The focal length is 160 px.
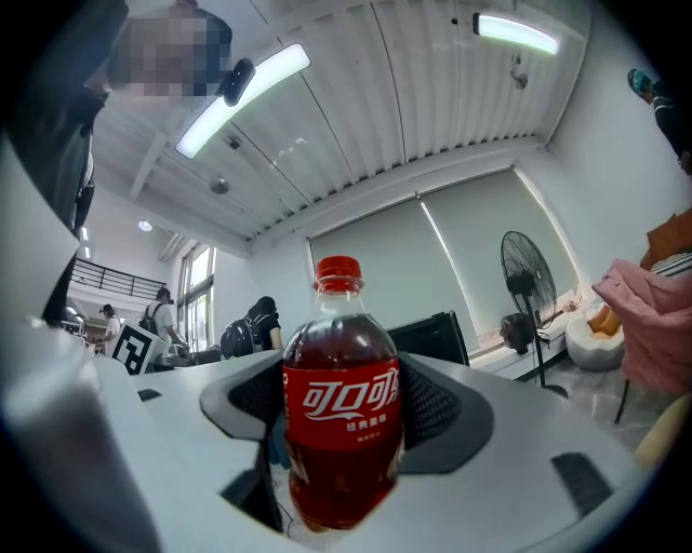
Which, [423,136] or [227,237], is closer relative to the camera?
[423,136]

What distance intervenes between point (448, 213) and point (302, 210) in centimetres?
207.8

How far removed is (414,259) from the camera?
6.244 feet

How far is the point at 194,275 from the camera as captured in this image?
13.478 feet

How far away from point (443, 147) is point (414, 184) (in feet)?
2.284

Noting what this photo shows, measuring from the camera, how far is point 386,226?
2135 mm

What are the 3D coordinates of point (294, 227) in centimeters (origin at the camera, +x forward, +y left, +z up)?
(239.4, 79.5, 71.1)

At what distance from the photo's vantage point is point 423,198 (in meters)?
2.034

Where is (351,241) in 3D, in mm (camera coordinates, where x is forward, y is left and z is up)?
(2267, -78, 454)

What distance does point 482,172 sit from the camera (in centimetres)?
169.0

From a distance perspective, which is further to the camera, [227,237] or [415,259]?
[227,237]

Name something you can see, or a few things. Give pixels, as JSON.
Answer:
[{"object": "red cap", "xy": [338, 267]}]

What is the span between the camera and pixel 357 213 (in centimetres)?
222.9

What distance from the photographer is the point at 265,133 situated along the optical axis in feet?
3.936

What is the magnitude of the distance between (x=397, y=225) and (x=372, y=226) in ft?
1.123

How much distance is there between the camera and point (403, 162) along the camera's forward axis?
1904mm

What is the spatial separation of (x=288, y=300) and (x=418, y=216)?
2.105 m

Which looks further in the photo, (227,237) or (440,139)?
(227,237)
